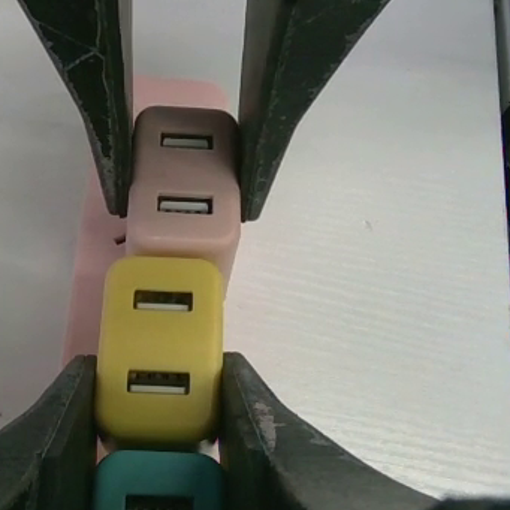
> Swinging the camera to the left, is the yellow plug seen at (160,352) lost from view earlier or later than the middle of the current shot?
later
> Cropping away the upper part of the picture bit by bit, which of the pink socket strip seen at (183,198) or the yellow plug is the last to remain?
the yellow plug
> After spinning the image half a turn, is the yellow plug on the left-hand side?
no
